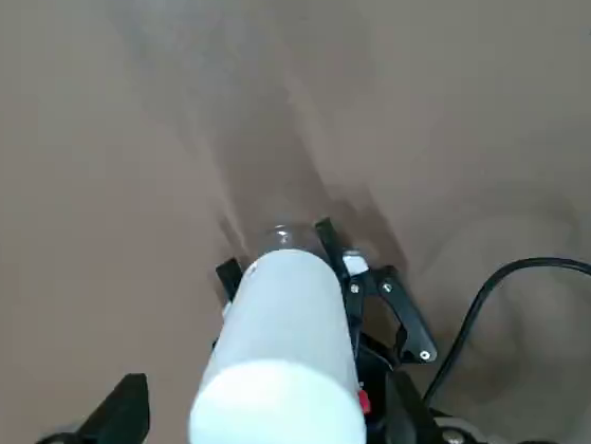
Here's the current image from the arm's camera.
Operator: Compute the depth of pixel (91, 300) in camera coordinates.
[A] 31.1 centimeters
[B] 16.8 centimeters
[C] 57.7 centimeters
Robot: [A] 31.1 centimeters
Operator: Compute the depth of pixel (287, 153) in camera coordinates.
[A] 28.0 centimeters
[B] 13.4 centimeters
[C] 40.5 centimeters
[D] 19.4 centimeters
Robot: [A] 28.0 centimeters
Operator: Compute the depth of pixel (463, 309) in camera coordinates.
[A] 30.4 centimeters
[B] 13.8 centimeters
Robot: [A] 30.4 centimeters
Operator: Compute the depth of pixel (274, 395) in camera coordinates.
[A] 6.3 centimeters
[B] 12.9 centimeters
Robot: [B] 12.9 centimeters
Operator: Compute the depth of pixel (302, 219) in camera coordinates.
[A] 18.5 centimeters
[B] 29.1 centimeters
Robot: [B] 29.1 centimeters
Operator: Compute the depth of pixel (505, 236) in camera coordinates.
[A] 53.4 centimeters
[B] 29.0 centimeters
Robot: [B] 29.0 centimeters
